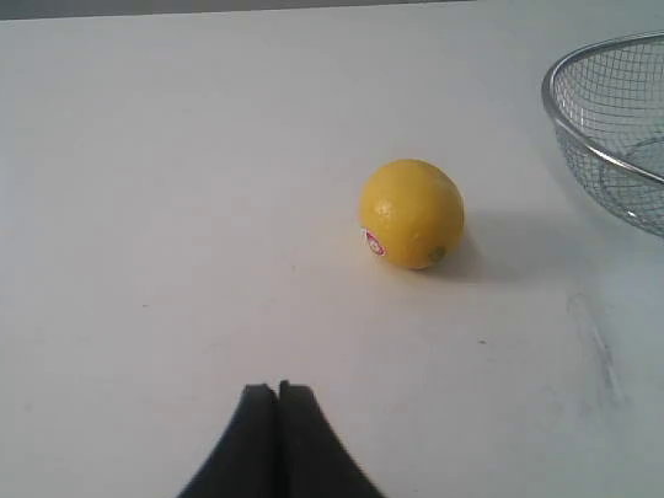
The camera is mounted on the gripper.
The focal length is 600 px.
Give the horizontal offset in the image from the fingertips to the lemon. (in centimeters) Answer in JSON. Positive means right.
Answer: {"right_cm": 7.2}
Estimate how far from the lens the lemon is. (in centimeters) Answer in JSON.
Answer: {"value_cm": 30.8}
